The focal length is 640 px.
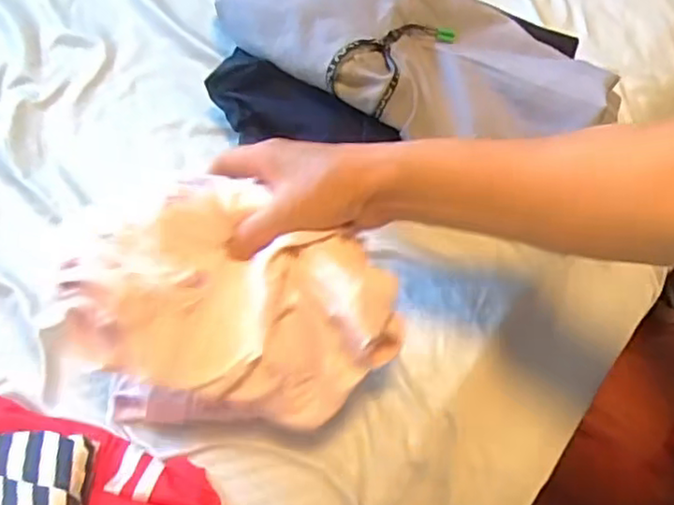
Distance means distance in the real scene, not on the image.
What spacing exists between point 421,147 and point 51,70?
41.7 cm

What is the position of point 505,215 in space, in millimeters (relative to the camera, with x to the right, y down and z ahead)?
(102, -22, 384)

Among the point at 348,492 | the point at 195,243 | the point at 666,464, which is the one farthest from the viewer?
the point at 666,464

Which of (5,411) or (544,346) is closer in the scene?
(5,411)

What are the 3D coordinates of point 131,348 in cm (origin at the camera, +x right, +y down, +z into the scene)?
(-12.3, 5.8, 39.4)

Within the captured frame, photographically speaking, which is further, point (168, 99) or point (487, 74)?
point (168, 99)

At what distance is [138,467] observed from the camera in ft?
1.488

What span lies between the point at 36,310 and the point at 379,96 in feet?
1.025

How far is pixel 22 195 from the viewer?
1.849 feet

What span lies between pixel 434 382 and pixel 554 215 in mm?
184

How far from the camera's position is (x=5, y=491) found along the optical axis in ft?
1.344

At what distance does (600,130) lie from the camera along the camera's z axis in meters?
0.371

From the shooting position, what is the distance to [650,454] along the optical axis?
937 millimetres

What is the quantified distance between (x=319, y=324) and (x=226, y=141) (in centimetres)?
25.1

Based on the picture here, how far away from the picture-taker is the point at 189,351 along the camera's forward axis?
15.68 inches

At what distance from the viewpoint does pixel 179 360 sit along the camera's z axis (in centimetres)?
39.6

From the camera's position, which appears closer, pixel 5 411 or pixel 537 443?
pixel 5 411

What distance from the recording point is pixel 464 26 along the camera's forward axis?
542 mm

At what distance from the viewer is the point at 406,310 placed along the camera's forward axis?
516mm

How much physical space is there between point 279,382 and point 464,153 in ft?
0.604

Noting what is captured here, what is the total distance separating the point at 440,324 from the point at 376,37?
23.8 cm

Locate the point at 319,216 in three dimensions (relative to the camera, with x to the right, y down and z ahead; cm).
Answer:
(-1.1, -2.2, 40.0)

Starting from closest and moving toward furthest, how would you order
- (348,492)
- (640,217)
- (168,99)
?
(640,217)
(348,492)
(168,99)
